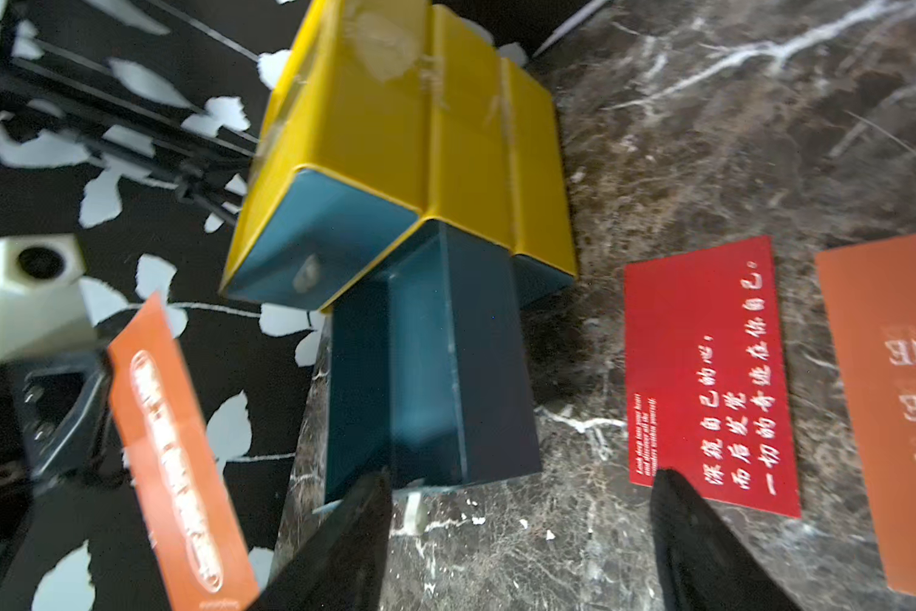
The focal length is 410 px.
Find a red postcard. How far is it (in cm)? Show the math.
Position in the image: (704, 341)
Edge pixels: (627, 393), (785, 376)
Size in the image = sqrt((785 - 627)^2 + (393 - 376)^2) = 159 px
True size: about 9.5 cm
Depth = focal length * true size / size in the image = 410 * 9.5 / 159 = 24.5 cm
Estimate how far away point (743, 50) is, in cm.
29.1
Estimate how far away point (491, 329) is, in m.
0.252
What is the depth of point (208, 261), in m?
0.754
